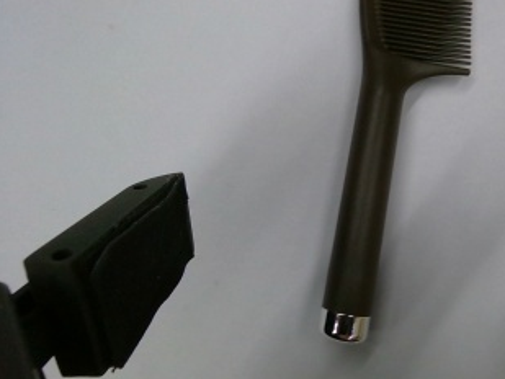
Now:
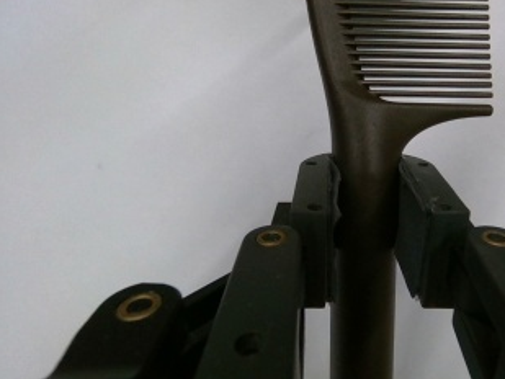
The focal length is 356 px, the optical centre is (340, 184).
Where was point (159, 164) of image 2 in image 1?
[169, 16]
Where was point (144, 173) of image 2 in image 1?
[157, 28]
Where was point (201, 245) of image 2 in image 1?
[223, 93]
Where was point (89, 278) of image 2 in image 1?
[126, 132]
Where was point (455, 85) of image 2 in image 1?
moved
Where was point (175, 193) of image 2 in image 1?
[190, 45]
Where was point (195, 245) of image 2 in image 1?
[217, 94]
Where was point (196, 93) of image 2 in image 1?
out of view
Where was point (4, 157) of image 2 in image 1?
[22, 26]
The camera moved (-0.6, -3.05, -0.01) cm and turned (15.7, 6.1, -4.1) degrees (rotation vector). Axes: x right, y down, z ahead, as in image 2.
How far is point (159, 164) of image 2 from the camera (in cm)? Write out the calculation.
Match in image 1: (169, 16)
Lens distortion: small
With the camera's turn undone = (169, 16) rotated by (-15.7, -6.1, 4.1) degrees = (147, 106)
Disparity in y = 106 - 164 = -58 px
Pixels from centre = 106 - 184 = -78 px
Depth = (focal length · move down - pixels from centre · move ahead) / disparity = (356 · (-3.05) - (-78) · (-0.01)) / (-58) = (-1085.8 - 0.78) / (-58) = -1086.58 / (-58) = 18.7 cm
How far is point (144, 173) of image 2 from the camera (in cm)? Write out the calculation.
Match in image 1: (157, 28)
Lens distortion: small
With the camera's turn undone = (157, 28) rotated by (-15.7, -6.1, 4.1) degrees = (132, 115)
Disparity in y = 115 - 173 = -58 px
Pixels from centre = 115 - 184 = -69 px
Depth = (focal length · move down - pixels from centre · move ahead) / disparity = (356 · (-3.05) - (-69) · (-0.01)) / (-58) = (-1085.8 - 0.69) / (-58) = -1086.49 / (-58) = 18.7 cm
